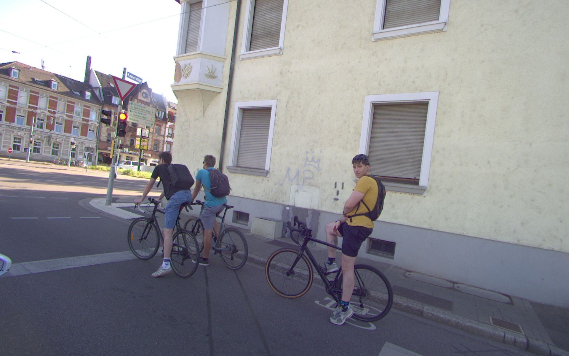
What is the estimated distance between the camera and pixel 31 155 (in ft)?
152

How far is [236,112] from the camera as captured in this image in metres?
8.85

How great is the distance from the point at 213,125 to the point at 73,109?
5490 centimetres

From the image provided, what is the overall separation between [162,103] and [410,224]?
7230cm

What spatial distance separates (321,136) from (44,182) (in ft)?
49.5

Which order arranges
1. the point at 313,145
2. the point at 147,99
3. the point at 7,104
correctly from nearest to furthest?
the point at 313,145 → the point at 7,104 → the point at 147,99

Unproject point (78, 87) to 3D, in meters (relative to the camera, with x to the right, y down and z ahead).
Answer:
(-38.15, -17.41, 53.76)

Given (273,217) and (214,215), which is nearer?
(214,215)

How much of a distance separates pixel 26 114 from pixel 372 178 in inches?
2355

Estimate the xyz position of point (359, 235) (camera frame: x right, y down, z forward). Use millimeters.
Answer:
(865, 564, 3452)

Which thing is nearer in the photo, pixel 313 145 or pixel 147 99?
pixel 313 145

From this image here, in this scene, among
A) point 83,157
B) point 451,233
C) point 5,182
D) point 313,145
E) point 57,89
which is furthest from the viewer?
point 83,157

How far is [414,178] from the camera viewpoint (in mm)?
6349

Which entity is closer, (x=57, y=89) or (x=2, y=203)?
(x=2, y=203)

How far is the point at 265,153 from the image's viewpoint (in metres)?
8.43

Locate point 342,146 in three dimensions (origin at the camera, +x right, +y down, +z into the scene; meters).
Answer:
(1.37, -0.93, 7.07)

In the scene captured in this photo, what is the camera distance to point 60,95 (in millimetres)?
48323

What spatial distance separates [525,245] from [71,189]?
16.8m

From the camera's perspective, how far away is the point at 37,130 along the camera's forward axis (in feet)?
153

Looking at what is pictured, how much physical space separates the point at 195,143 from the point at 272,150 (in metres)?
3.15

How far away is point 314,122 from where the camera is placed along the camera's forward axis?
747 centimetres

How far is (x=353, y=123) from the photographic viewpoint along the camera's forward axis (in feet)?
22.9

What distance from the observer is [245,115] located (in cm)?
889
